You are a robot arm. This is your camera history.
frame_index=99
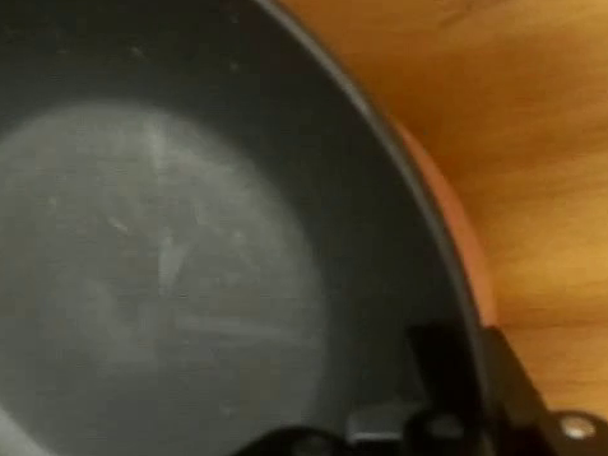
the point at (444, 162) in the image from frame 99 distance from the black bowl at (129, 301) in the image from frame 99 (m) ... 0.108
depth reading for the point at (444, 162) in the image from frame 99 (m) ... 0.272
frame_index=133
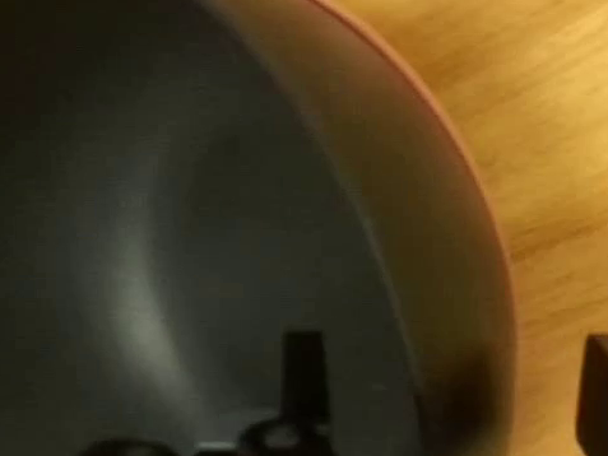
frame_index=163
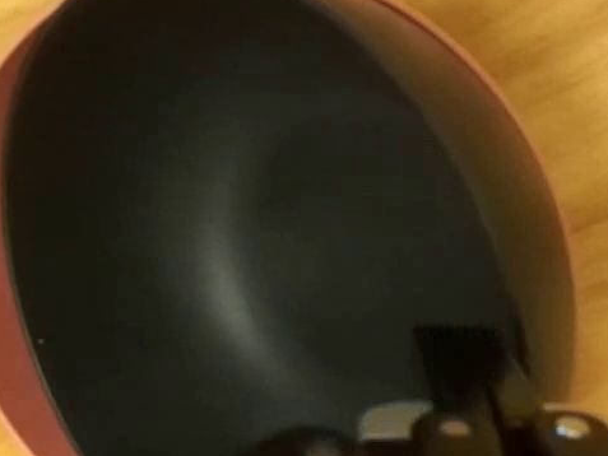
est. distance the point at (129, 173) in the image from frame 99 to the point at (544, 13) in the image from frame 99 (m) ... 0.119
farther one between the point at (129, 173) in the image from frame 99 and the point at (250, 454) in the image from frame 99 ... point at (129, 173) in the image from frame 99
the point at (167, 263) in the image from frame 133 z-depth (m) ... 0.249
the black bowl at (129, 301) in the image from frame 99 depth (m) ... 0.210
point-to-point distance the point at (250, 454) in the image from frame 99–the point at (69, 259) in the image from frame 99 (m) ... 0.105
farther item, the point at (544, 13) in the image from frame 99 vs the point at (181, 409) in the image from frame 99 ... point at (544, 13) in the image from frame 99
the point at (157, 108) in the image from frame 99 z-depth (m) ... 0.194
